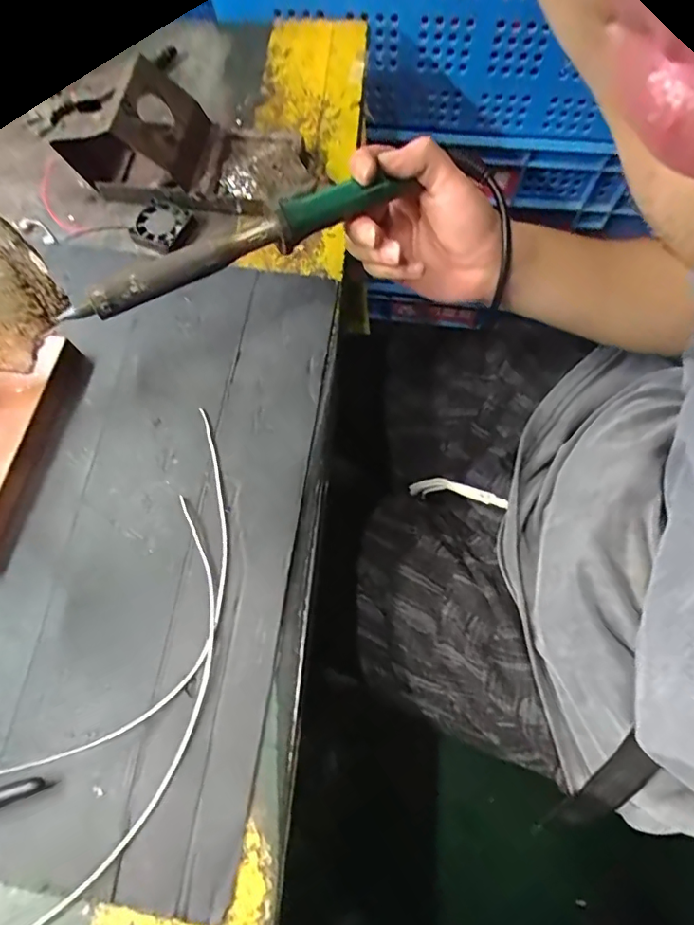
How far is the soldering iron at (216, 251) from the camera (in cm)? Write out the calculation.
Edge pixels: (63, 321), (392, 177)
Physical size across the line of sight ≈ 22.2 cm
Size in the image = √((392 - 63)² + (321 - 177)²) = 359 px
Focal length ≈ 540 px
Depth = focal length × physical size / size in the image = 540 × 22.2 / 359 = 33.4 cm
